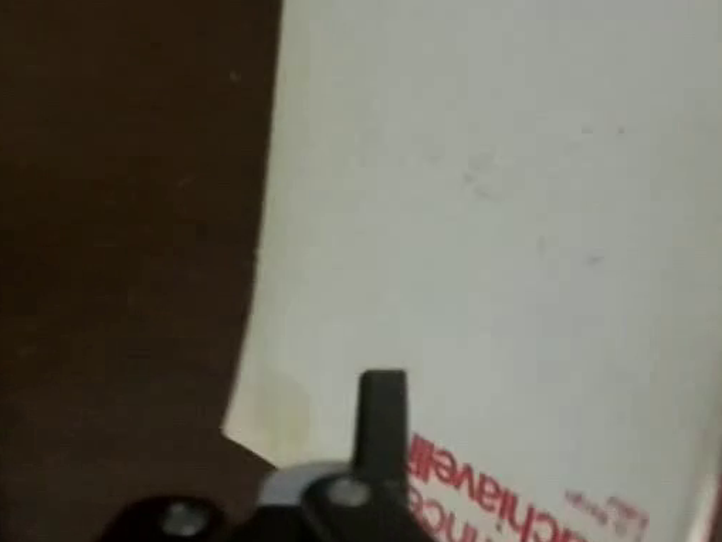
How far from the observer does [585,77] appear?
0.166m

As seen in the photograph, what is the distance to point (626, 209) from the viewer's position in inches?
6.37

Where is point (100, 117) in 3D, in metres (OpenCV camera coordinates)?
(-0.064, -0.038, 0.258)

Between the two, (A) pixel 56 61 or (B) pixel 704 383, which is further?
(A) pixel 56 61

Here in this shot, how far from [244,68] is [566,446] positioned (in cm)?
12.2

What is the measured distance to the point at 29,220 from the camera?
271 mm

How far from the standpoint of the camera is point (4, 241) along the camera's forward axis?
27.5 centimetres

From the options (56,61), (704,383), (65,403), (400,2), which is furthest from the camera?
(65,403)

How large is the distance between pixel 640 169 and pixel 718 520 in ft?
0.430

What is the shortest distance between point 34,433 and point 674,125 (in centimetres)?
20.5

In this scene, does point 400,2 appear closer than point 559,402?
No

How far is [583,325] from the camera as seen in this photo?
17.0 centimetres

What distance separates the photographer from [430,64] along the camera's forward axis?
0.638 feet

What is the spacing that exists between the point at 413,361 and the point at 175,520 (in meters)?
0.092

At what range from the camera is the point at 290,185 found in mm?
235

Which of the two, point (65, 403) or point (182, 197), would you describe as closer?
point (182, 197)

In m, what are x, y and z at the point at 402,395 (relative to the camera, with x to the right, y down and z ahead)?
(0.006, 0.018, 0.149)

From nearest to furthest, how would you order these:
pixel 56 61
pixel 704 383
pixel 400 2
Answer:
pixel 704 383 < pixel 400 2 < pixel 56 61

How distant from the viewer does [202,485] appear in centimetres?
28.3

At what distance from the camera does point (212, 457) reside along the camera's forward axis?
0.916ft

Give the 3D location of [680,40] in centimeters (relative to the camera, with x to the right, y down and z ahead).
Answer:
(4.7, -3.4, 15.3)
